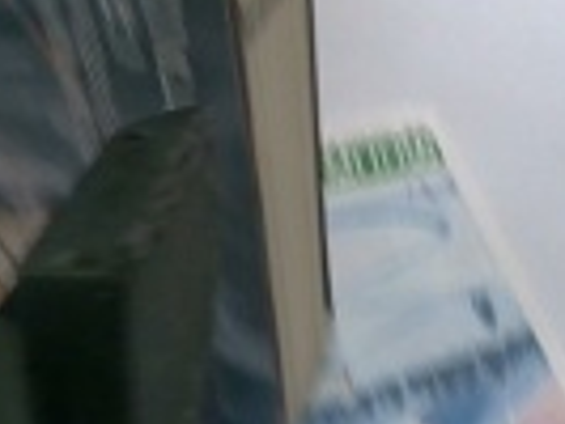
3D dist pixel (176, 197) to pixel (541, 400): 7.1in.
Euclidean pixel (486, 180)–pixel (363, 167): 1.8in.
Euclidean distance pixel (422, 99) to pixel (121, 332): 10.9in.
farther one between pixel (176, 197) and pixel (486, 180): Pixel (486, 180).
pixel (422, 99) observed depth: 13.2in.
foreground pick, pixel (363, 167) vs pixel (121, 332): Pixel (121, 332).
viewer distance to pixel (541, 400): 9.3in.
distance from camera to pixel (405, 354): 9.8in.
